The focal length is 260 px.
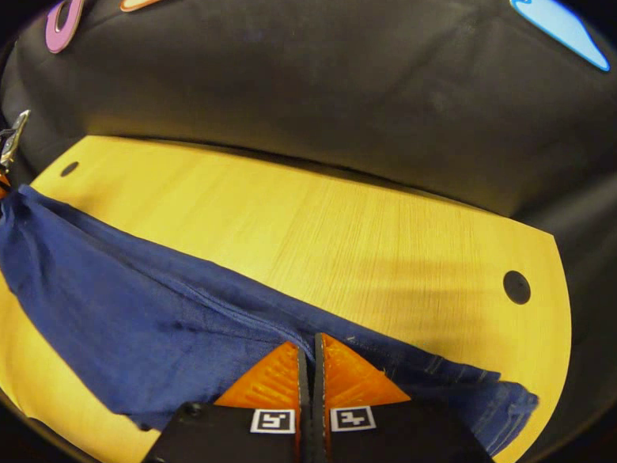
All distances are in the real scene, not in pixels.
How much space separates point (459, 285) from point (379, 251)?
101 millimetres

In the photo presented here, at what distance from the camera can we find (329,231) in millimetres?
277

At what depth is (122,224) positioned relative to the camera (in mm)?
267

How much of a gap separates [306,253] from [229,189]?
142mm

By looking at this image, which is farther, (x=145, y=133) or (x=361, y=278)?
(x=145, y=133)

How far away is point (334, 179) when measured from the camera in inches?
12.79

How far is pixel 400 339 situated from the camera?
0.198m

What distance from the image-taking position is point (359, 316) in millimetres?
213

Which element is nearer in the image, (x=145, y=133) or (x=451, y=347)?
(x=451, y=347)

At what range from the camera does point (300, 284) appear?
0.234 m

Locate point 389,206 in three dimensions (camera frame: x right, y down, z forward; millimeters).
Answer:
(99, -34, 297)

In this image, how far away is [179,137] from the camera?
35.1cm

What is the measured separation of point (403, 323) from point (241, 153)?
1.077 feet

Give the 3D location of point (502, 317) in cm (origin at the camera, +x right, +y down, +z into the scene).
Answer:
(21.4, 10.8, 20.6)

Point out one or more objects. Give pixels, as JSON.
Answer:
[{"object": "booth wall", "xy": [316, 74]}]

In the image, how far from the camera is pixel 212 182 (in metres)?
0.320

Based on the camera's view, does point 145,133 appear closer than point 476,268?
No

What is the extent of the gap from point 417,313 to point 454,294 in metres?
0.052
